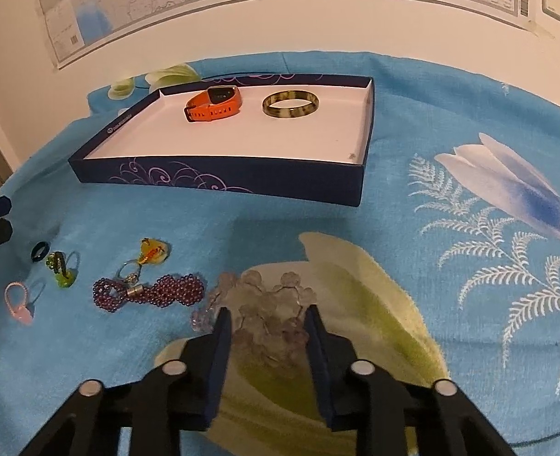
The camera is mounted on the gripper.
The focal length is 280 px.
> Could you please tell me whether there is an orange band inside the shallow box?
Yes, an orange band is lying inside the box.
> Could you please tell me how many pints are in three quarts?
Six pints
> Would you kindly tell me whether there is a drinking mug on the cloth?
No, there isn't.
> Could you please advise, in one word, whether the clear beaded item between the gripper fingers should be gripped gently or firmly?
Gently
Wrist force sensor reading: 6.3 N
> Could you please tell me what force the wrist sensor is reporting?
6.3 N
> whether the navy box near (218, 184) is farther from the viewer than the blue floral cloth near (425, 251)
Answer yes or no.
yes
